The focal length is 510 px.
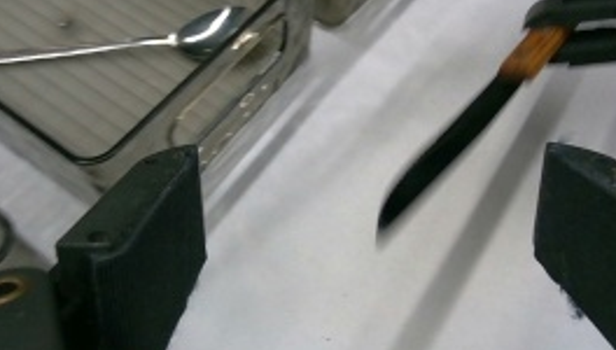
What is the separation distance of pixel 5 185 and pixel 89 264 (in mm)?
226

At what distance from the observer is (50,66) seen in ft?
0.949

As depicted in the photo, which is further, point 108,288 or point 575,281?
point 575,281

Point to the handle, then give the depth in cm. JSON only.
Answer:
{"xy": [533, 54], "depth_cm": 21.7}

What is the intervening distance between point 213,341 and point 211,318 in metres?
0.010

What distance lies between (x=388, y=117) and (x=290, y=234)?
8.9cm

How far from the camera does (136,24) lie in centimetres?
30.8

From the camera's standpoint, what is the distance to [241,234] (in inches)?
9.94

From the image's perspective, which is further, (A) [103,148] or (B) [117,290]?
(A) [103,148]

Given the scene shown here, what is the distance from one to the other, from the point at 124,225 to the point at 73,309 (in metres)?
0.012

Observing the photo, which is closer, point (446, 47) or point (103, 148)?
point (103, 148)

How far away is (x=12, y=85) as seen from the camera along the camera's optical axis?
0.927ft

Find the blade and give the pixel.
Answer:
[453, 143]

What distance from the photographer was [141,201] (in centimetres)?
7.9

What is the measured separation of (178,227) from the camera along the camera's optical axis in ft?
0.287

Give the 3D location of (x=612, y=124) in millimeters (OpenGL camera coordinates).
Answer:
(183, 30, -294)

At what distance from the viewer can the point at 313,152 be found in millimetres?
275

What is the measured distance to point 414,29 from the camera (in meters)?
0.320

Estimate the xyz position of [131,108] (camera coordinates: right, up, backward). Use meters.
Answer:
(-0.096, 0.037, -0.280)
